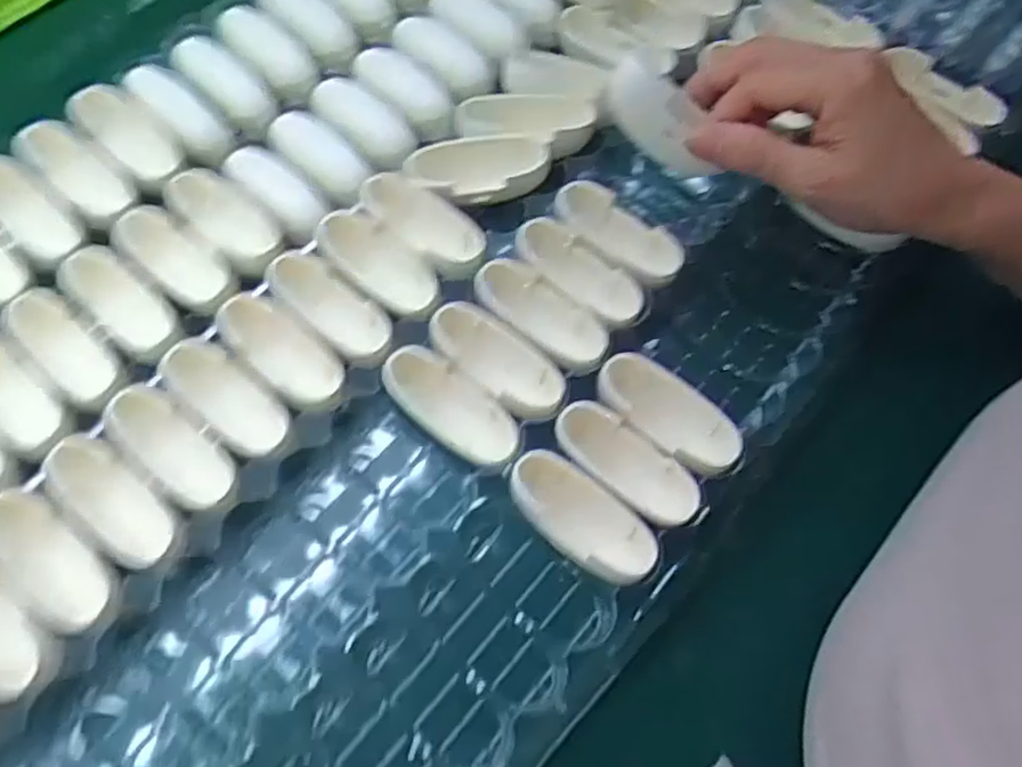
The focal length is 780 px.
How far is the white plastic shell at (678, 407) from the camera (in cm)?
35.4
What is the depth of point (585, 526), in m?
0.324
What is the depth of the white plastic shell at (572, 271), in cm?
37.6
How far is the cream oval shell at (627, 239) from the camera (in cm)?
38.7
